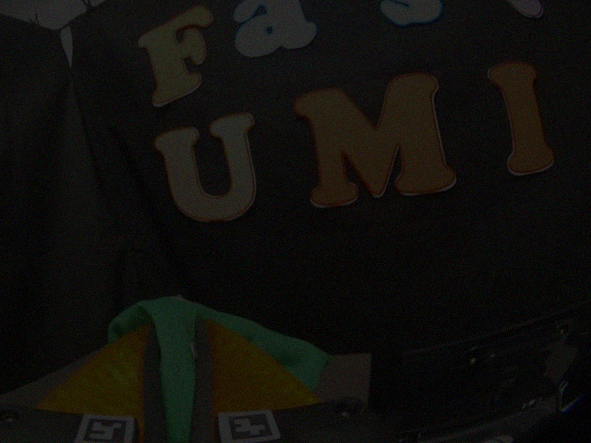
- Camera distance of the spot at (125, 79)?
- The picture puts the spot at (125, 79) at a depth of 34.5 inches.
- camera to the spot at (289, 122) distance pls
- The distance from the camera to the spot at (289, 122) comes out to 32.9 inches.
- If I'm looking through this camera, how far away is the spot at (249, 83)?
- The picture puts the spot at (249, 83) at a depth of 32.7 inches.
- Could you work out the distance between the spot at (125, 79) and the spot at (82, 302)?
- The straight-line distance between the spot at (125, 79) and the spot at (82, 302) is 32.2 inches.
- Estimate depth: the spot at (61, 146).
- Relative to the camera, the spot at (61, 146) sits at a depth of 31.0 inches.
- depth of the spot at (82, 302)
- The scene depth at the spot at (82, 302) is 30.9 inches.
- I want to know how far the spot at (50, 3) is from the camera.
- The camera sees the spot at (50, 3) at a depth of 35.2 inches.
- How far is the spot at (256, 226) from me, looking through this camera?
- In camera coordinates, the spot at (256, 226) has a depth of 36.3 inches.
